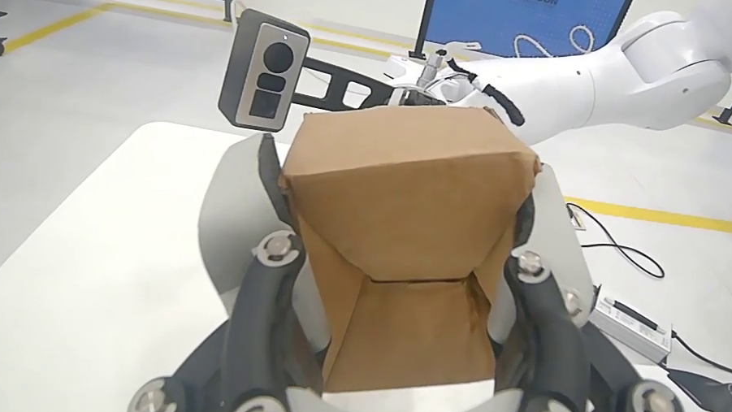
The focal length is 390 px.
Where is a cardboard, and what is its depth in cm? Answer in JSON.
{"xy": [403, 199], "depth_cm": 12.0}
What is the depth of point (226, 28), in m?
2.685
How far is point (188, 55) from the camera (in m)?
2.202
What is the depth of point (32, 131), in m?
1.396
